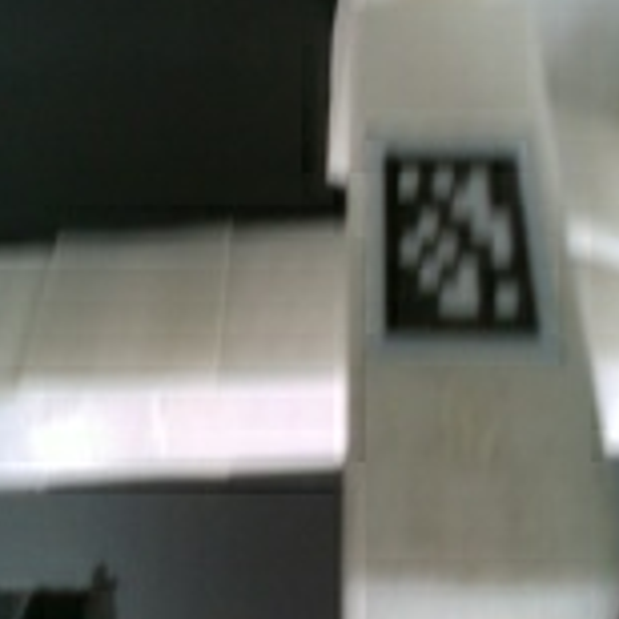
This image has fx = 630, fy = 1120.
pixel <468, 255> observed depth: 0.088m
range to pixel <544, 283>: 0.086m
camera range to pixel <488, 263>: 0.088m
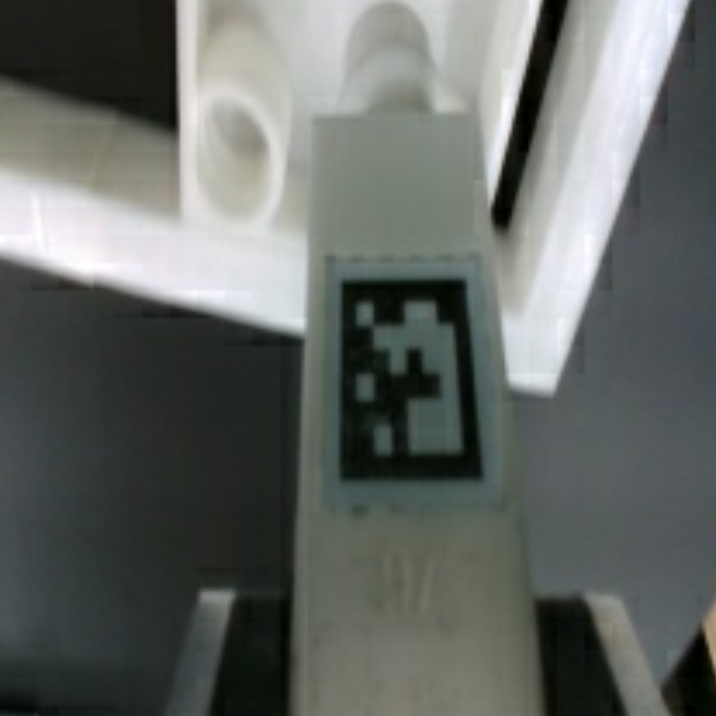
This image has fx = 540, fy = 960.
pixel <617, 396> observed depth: 0.254m
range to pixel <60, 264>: 0.191m
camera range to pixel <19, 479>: 0.283m
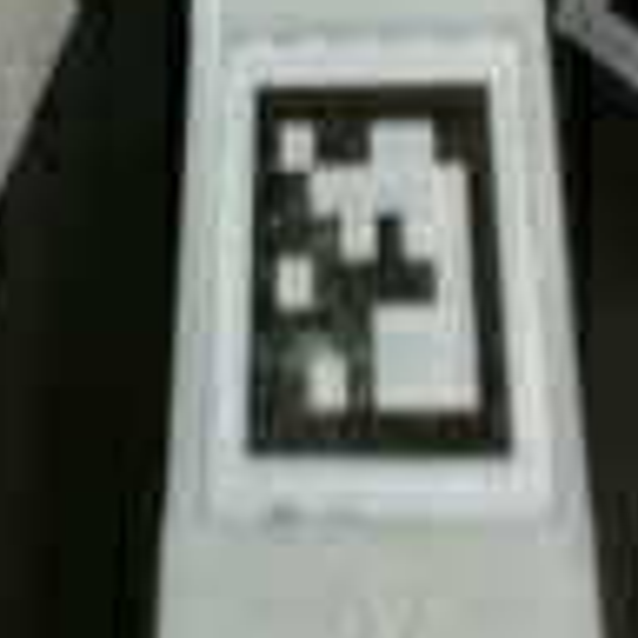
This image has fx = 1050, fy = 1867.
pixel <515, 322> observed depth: 0.080m
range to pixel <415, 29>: 0.088m
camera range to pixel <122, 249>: 0.119m
